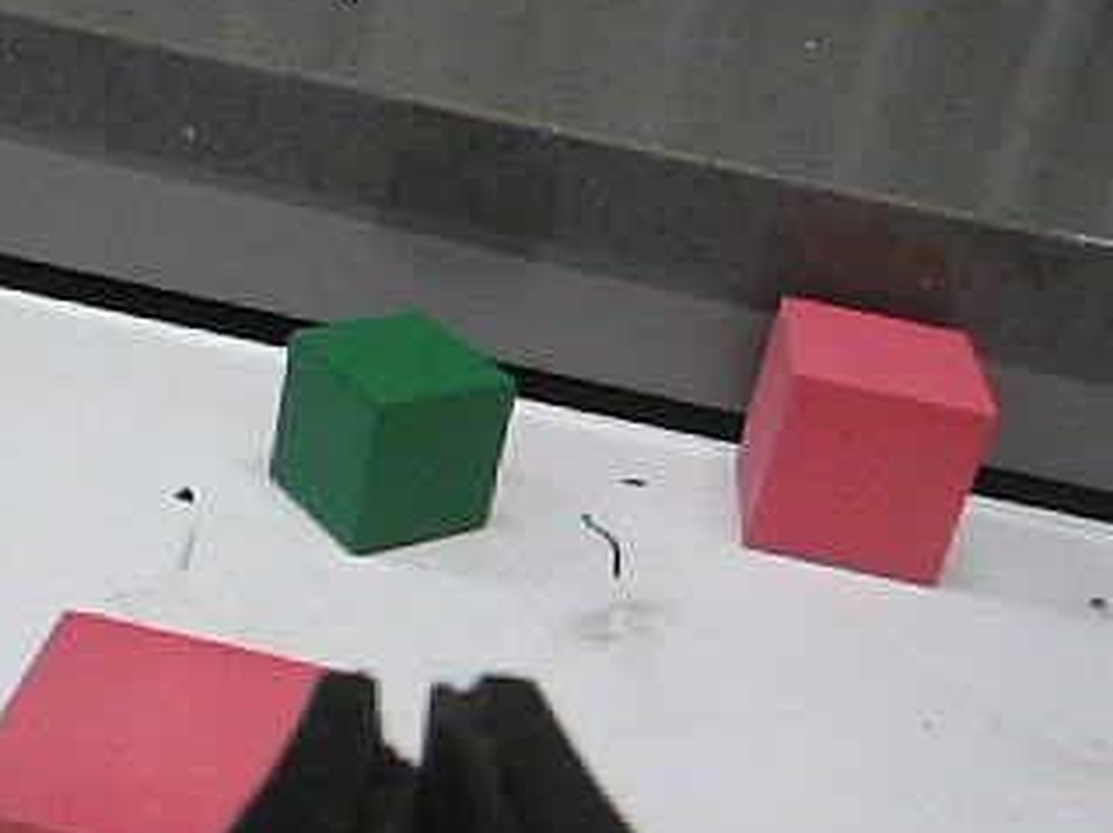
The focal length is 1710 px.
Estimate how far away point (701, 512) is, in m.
0.535
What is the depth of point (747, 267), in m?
0.558
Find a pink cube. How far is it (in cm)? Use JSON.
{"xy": [873, 414], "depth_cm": 49.5}
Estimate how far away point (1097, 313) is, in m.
0.549
